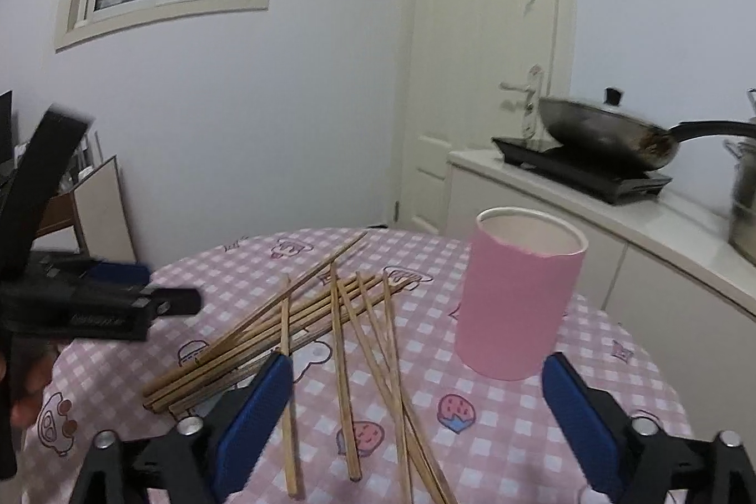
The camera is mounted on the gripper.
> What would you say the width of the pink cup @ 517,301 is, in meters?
0.076 meters
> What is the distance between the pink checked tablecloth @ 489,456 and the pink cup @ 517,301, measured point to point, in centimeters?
9.9 centimeters
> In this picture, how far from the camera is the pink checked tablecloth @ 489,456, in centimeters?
18.2 centimeters
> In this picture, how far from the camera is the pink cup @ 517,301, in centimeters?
20.9 centimeters
